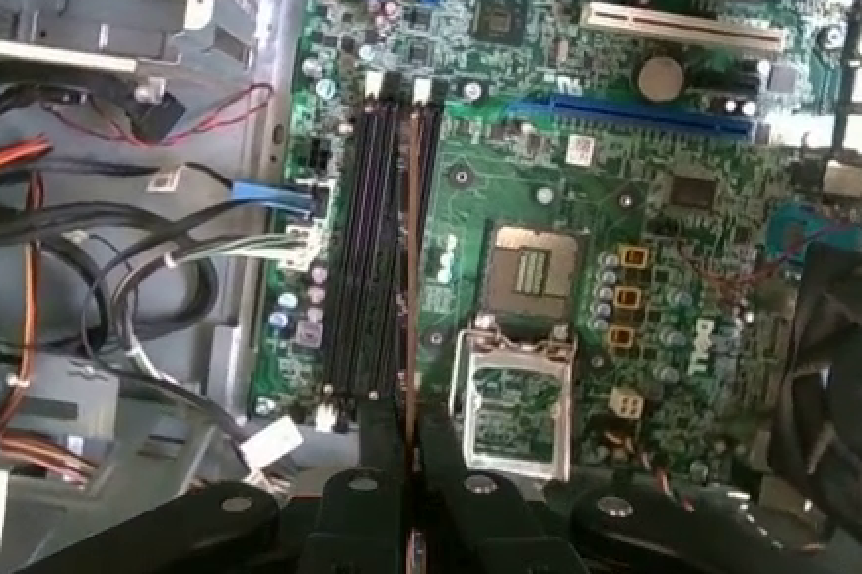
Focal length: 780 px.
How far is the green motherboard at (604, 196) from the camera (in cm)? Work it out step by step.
Physical span ≈ 23.5 cm
Opposite edges: (288, 147), (812, 229)
Apparent span = √((812 − 288)² + (229 − 147)²) = 530 px
Distance from the camera = focal length × physical span / apparent span = 780 × 23.5 / 530 = 34.6 cm
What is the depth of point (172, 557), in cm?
9.2
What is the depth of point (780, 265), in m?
0.35
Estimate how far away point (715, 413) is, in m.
0.36
